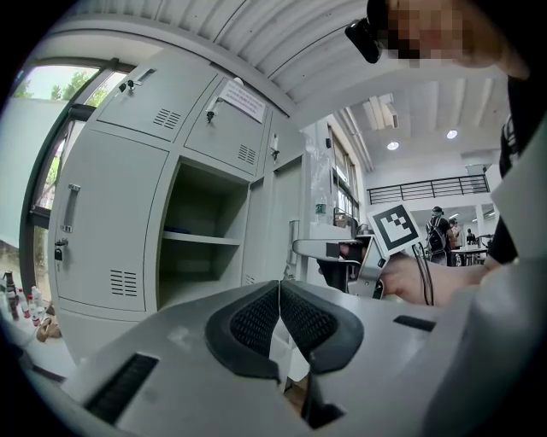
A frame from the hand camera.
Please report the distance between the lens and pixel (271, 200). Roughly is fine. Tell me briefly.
Relative to the camera, pixel (271, 200) sits at a depth of 33 centimetres.
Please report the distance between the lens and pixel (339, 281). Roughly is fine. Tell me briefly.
Relative to the camera, pixel (339, 281) sits at a depth of 21 centimetres.
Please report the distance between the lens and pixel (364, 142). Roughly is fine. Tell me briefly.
Relative to the camera, pixel (364, 142) sits at a depth of 413 centimetres.
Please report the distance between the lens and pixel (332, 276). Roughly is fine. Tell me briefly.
Relative to the camera, pixel (332, 276) sits at a depth of 22 centimetres.
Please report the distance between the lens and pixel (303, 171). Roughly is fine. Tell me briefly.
Relative to the camera, pixel (303, 171) sits at a depth of 26 centimetres.
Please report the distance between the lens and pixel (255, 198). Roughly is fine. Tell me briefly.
Relative to the camera, pixel (255, 198) sits at a depth of 42 centimetres.
